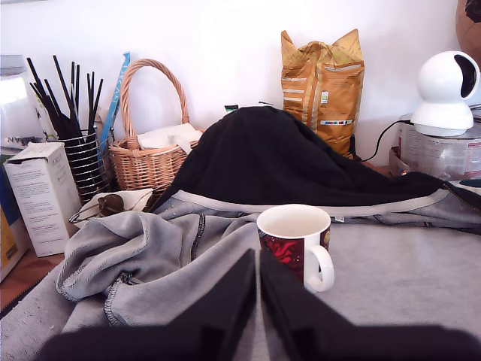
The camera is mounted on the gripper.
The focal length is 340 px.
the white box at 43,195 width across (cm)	10
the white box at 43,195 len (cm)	18
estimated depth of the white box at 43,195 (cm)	49
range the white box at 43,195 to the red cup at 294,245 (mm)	367
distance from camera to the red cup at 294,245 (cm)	36
